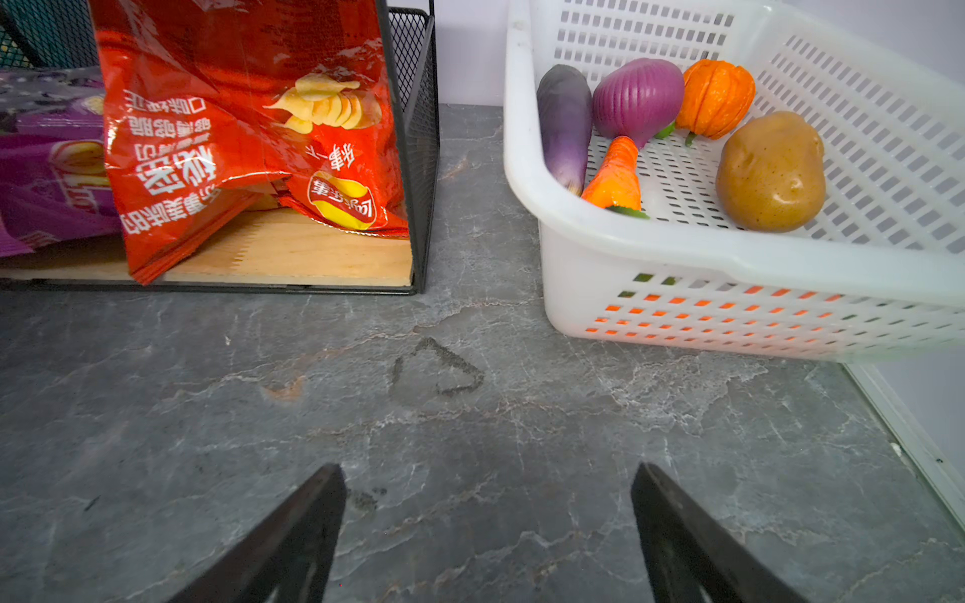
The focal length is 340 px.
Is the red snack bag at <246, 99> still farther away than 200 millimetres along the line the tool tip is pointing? no
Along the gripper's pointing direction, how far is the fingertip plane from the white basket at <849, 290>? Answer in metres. It's 0.022 metres.
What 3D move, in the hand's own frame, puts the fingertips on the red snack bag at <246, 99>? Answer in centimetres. You'd move 13.9 centimetres left, 9.2 centimetres up and 16.3 centimetres forward.
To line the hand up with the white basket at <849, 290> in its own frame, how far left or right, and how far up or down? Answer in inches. To center the white basket at <849, 290> on the tool axis, the gripper moves 4.0 inches right and 1.8 inches up.
